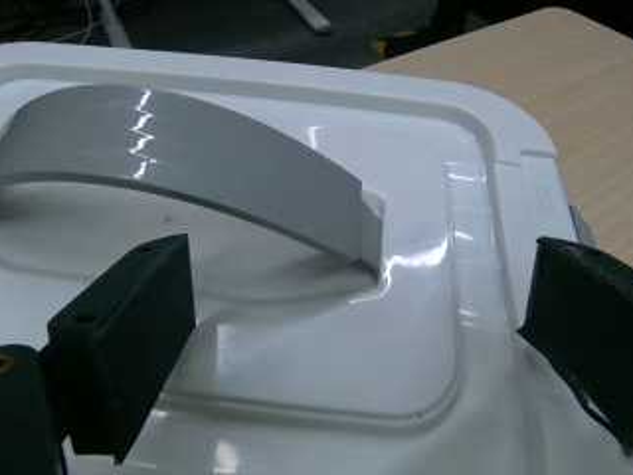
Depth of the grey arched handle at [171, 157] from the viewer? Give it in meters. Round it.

It's about 0.11m away.

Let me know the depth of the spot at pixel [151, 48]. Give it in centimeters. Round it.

168cm from the camera.

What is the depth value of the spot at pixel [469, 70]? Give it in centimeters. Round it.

42cm from the camera.

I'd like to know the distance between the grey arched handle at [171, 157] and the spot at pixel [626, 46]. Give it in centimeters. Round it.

Approximately 54cm.

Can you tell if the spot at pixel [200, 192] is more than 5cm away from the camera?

Yes

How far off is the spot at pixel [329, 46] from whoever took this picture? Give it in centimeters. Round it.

About 170cm.

